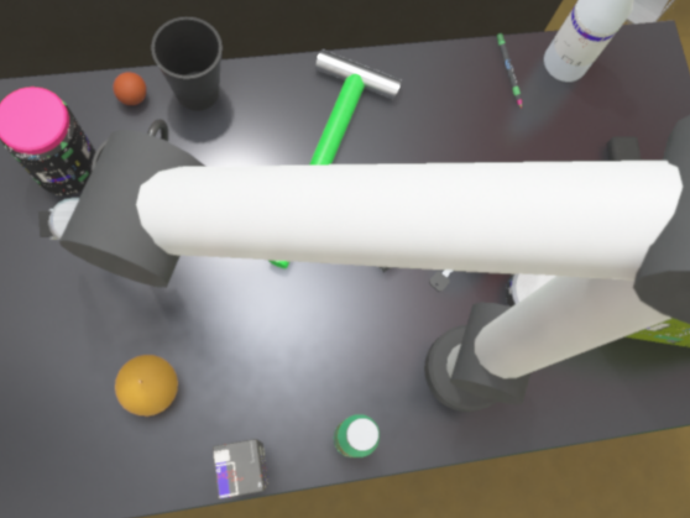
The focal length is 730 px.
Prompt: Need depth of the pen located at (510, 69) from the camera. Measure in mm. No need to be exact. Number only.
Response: 970

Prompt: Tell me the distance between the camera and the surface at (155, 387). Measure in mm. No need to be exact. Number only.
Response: 775

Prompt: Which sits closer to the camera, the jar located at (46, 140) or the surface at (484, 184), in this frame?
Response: surface at (484, 184)

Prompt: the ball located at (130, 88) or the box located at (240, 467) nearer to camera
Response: box

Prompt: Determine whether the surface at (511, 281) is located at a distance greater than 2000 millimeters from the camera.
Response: No

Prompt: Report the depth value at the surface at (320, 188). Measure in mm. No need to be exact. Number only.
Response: 402

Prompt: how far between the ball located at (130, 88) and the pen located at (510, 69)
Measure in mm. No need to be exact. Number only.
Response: 490

